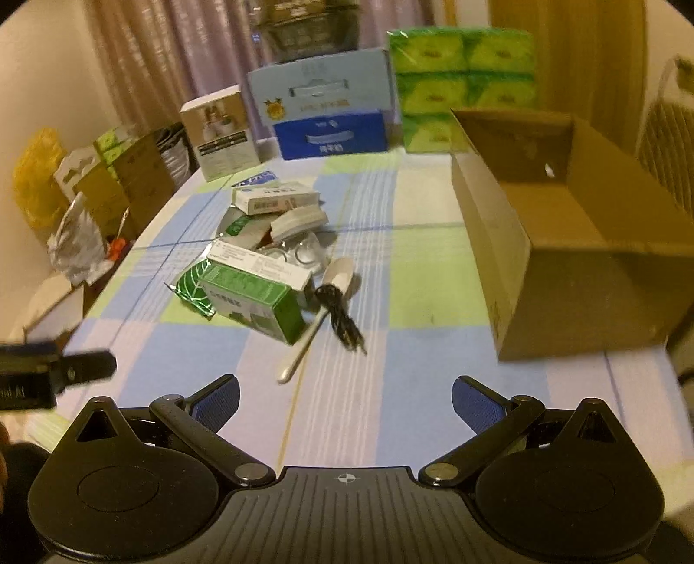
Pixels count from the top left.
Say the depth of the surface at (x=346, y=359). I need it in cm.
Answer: 29.4
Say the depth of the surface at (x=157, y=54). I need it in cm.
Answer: 111.2
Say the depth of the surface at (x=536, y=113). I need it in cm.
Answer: 35.9
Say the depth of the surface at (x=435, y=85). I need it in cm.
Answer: 46.3
